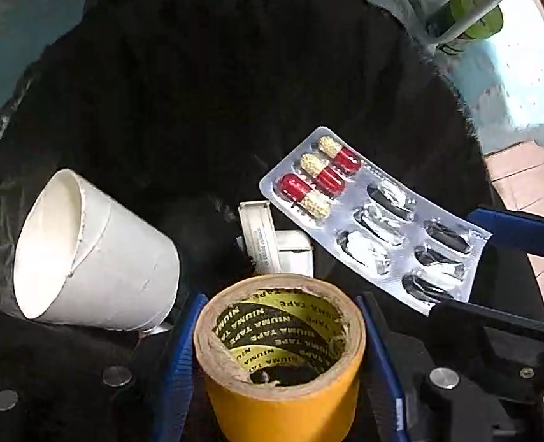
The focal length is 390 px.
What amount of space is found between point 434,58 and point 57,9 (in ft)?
1.411

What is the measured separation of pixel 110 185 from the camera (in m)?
0.178

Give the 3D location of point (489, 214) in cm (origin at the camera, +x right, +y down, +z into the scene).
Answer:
(10.9, -0.2, 17.4)

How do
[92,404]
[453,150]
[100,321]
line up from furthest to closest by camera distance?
[453,150]
[100,321]
[92,404]

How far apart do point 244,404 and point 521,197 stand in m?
1.481

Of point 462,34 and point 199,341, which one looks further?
point 462,34

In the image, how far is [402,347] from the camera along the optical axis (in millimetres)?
89

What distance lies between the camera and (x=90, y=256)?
0.137m

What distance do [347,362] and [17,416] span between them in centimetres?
7.6

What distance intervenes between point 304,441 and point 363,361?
1.05 inches

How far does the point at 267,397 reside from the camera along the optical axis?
0.278 feet

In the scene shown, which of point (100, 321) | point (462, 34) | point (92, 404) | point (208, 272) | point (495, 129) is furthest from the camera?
point (495, 129)

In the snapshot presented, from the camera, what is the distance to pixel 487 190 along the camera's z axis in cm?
18.1

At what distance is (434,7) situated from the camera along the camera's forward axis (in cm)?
45.3

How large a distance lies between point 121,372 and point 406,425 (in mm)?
61

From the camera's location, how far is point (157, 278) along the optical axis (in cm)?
18.8

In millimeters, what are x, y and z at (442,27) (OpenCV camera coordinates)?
(219, -247, 422)

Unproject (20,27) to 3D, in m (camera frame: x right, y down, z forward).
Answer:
(-0.194, -0.145, 0.225)

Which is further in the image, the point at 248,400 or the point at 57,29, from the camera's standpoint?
the point at 57,29

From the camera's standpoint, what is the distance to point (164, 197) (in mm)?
222

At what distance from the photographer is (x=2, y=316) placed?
3.84 inches

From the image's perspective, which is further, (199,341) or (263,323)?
(263,323)
